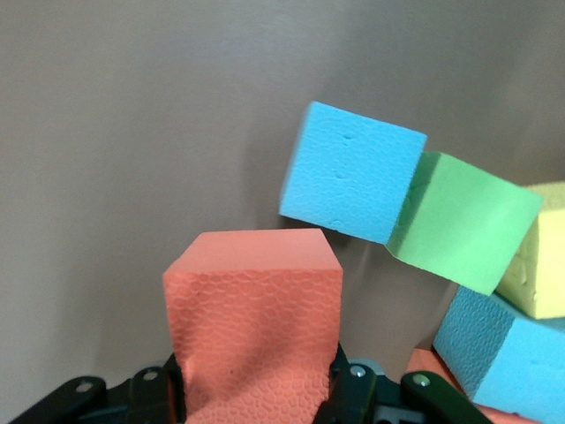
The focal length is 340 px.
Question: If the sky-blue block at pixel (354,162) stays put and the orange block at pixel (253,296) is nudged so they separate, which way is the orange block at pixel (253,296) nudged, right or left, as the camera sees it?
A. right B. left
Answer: B.

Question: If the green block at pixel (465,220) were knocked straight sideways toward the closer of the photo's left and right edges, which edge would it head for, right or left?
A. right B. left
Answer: A.

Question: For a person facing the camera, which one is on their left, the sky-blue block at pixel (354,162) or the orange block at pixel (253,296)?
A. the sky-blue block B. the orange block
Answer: A.

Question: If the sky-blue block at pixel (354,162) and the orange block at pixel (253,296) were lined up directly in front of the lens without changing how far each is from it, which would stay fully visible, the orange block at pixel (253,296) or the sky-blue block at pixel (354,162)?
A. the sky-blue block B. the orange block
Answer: B.

